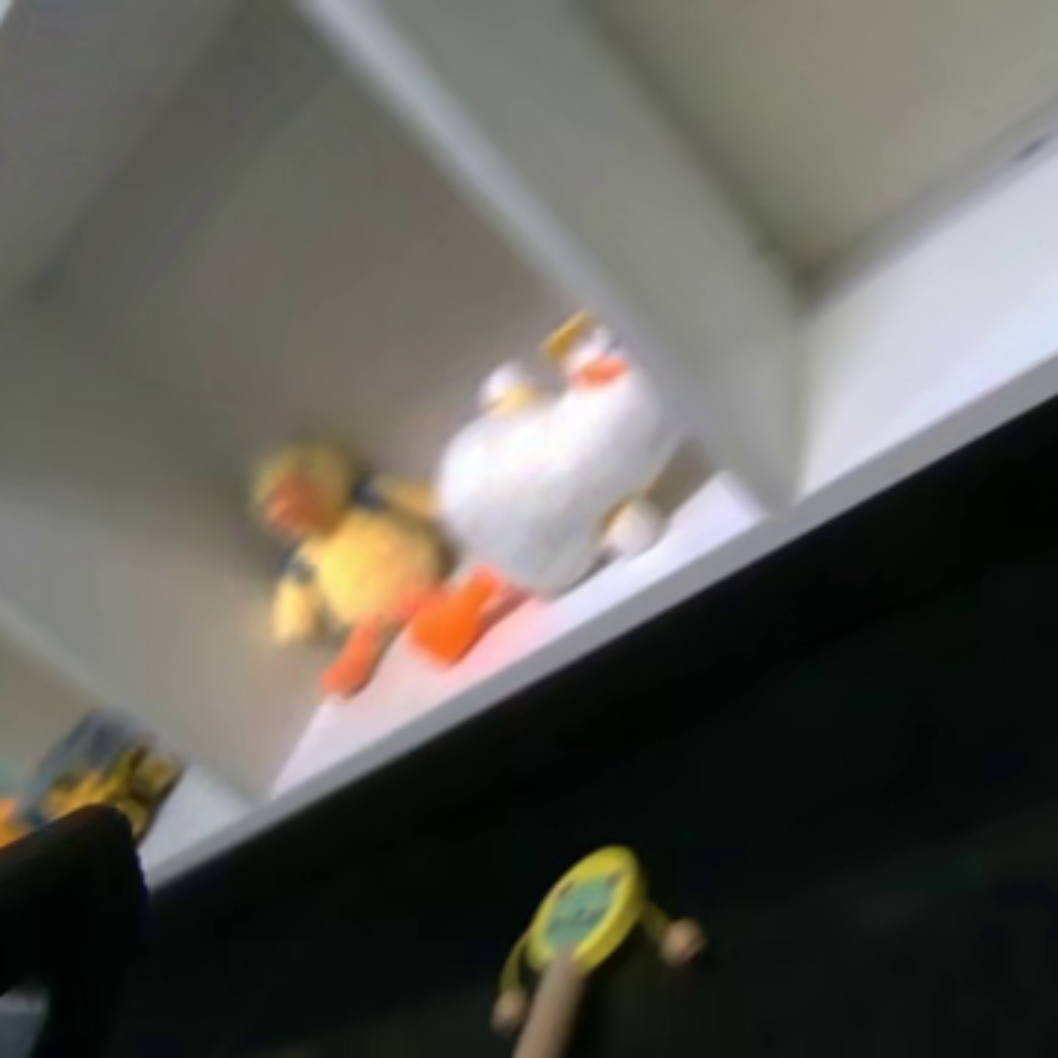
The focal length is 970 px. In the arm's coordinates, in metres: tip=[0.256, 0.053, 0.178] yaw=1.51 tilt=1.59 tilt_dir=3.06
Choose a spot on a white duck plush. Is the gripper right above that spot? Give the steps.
White duck plush: pixel (556, 459)
Spot straight below the gripper: below the image
Offset right in the image ≈ -0.055 m
Offset up in the image ≈ 0.250 m
Image right, in the arm's axes = (cos(yaw), sin(yaw)) = (cos(1.51), sin(1.51)) = (0.061, 0.998)
Image up, in the arm's axes = (-sin(yaw), cos(yaw)) = (-0.998, 0.061)
Move = offset right × image right + offset up × image up = -0.055 × (0.061, 0.998) + 0.250 × (-0.998, 0.061) = (-0.253, -0.040) m
New position = tip + move = (0.256, 0.053) + (-0.253, -0.040) = (0.003, 0.013) m
Length of the move = √((-0.253)² + (-0.040)²) = 0.256 m
Lined up (within 0.02 m)? 0.256 ≥ 0.02, so no
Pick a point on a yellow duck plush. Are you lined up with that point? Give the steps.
Yellow duck plush: pixel (354, 518)
Spot straight below the gripper: below the image
Offset right in the image ≈ -0.197 m
Offset up in the image ≈ 0.374 m
Image right, in the arm's axes = (cos(yaw), sin(yaw)) = (cos(1.51), sin(1.51)) = (0.061, 0.998)
Image up, in the arm's axes = (-sin(yaw), cos(yaw)) = (-0.998, 0.061)
Move = offset right × image right + offset up × image up = -0.197 × (0.061, 0.998) + 0.374 × (-0.998, 0.061) = (-0.385, -0.174) m
New position = tip + move = (0.256, 0.053) + (-0.385, -0.174) = (-0.129, -0.121) m
Length of the move = √((-0.385)² + (-0.174)²) = 0.422 m
Lined up (within 0.02 m)? 0.422 ≥ 0.02, so no
